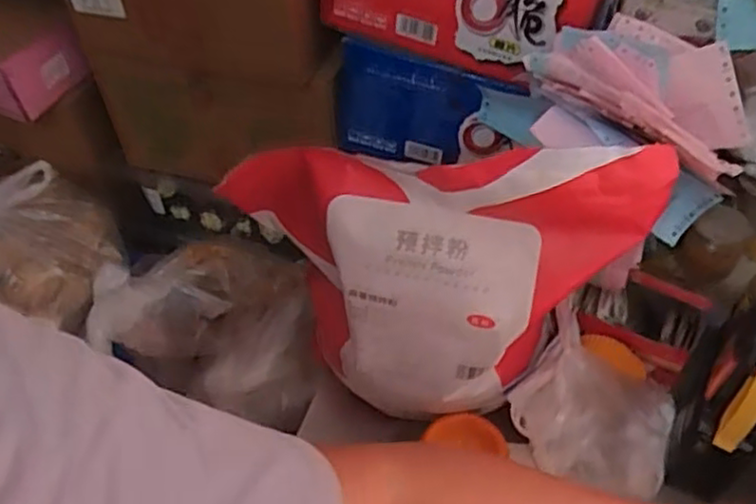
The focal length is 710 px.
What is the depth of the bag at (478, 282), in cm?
57.6
